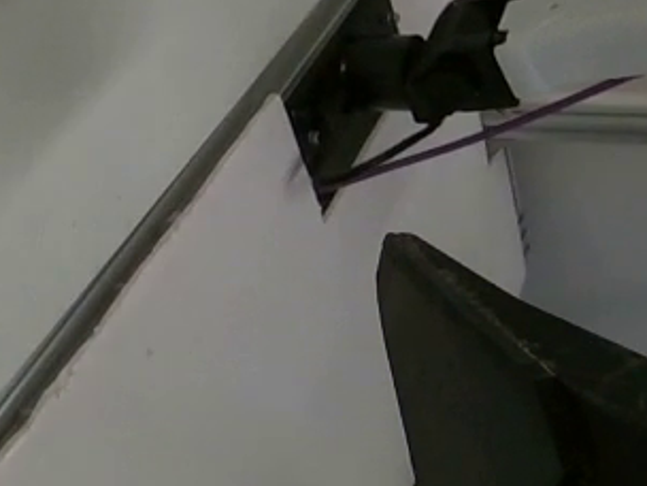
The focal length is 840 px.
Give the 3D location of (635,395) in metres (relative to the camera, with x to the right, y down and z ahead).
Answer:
(0.028, 0.013, 0.083)

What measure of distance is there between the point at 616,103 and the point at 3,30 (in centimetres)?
73.8

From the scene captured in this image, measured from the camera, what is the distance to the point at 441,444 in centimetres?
12.0

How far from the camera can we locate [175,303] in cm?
53.5

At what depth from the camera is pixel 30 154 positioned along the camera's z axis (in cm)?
41.9

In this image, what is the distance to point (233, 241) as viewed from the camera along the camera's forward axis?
23.06 inches

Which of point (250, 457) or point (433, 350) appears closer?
point (433, 350)

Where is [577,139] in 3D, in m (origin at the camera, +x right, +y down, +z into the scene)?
(0.281, -0.118, 0.995)

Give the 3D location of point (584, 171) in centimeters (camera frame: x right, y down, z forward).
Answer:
(30.9, -8.9, 107.2)

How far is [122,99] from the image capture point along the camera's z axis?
1.560 feet

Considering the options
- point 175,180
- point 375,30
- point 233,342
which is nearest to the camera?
point 175,180

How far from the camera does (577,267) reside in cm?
122.6

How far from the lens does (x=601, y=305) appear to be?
1.276 m

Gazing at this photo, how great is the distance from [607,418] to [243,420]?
1.847 ft

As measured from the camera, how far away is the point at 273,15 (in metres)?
0.609

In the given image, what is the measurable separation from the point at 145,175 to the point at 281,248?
16.8 centimetres

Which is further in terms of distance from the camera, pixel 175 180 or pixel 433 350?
pixel 175 180

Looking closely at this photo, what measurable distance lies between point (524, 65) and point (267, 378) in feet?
0.959

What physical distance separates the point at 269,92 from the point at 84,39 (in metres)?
0.195

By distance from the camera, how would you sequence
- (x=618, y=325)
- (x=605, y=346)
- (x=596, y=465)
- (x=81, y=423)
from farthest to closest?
(x=618, y=325), (x=81, y=423), (x=605, y=346), (x=596, y=465)

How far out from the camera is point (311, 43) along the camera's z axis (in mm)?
663

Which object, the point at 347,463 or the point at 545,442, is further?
the point at 347,463

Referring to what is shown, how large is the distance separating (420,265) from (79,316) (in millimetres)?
374
